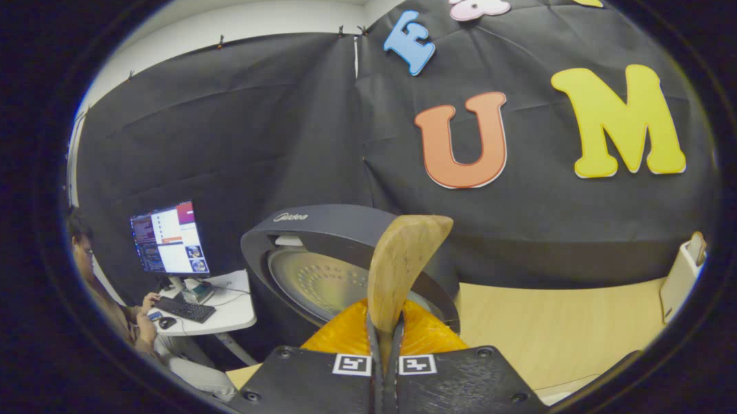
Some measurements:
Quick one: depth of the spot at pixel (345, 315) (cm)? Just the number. 11.4
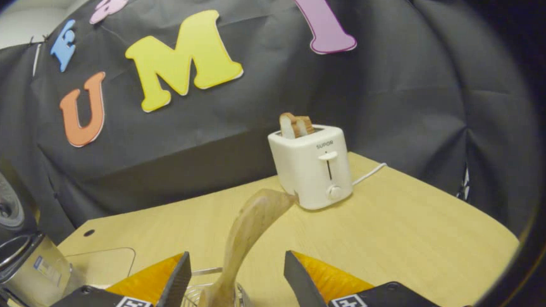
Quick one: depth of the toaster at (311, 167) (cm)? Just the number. 37.8
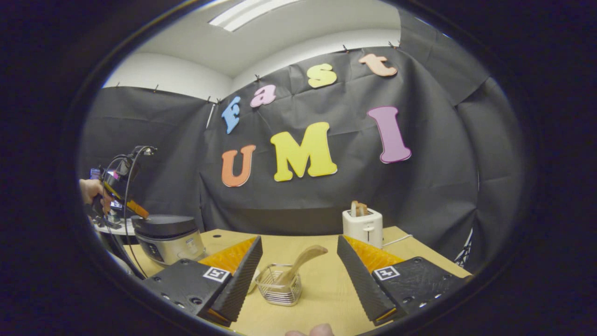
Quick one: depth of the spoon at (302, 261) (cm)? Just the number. 20.7
